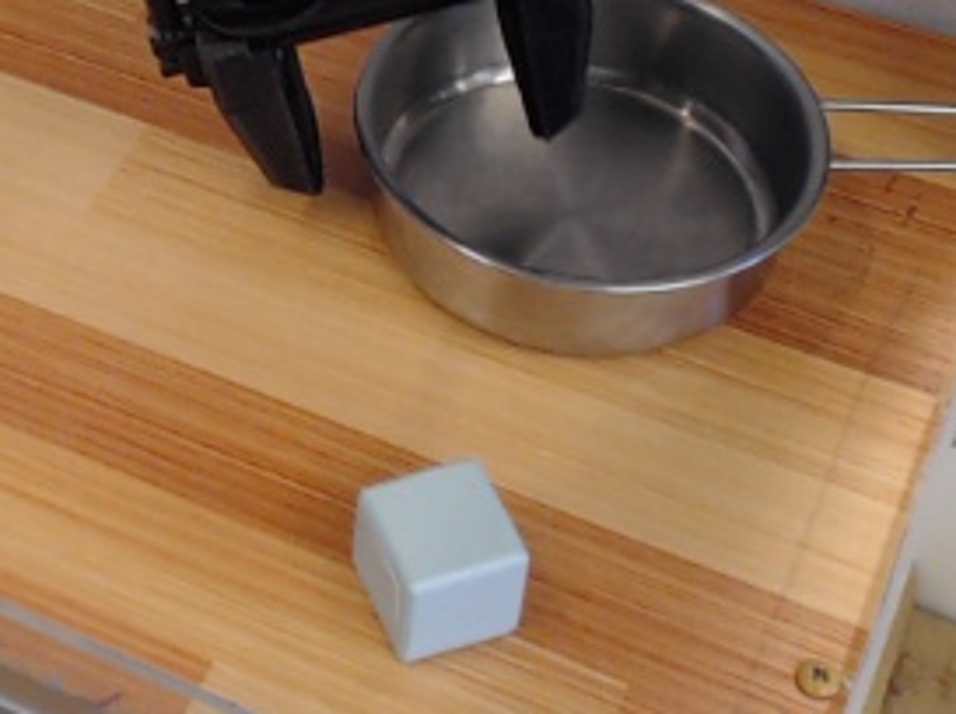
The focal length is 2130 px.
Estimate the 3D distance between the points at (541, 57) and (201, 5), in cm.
7.1
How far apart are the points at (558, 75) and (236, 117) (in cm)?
6.8
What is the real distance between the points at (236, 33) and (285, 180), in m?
0.043
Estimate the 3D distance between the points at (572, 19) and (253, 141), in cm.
7.2
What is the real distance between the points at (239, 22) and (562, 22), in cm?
6.6
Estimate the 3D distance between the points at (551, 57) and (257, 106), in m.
0.062
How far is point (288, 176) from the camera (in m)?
0.460
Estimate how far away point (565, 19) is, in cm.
43.2
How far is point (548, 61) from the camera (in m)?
0.441
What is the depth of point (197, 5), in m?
0.435
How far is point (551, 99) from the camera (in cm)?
45.1
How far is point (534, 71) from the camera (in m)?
0.443
